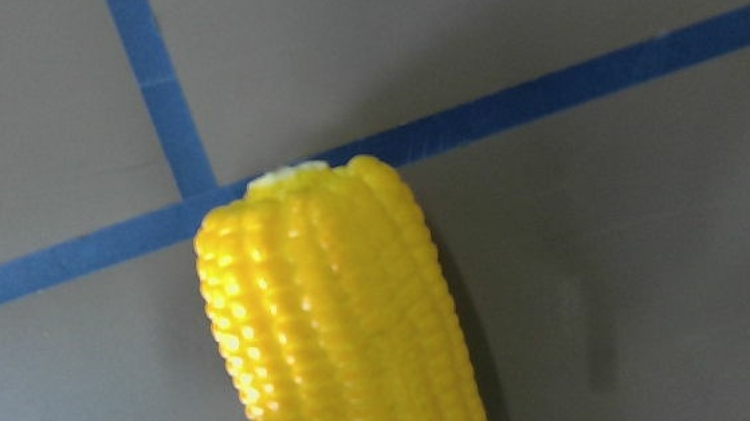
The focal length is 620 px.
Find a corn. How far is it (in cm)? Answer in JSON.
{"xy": [332, 310], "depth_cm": 12.2}
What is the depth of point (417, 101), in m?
0.157
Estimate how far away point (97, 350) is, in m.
0.165
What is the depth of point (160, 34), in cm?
15.3
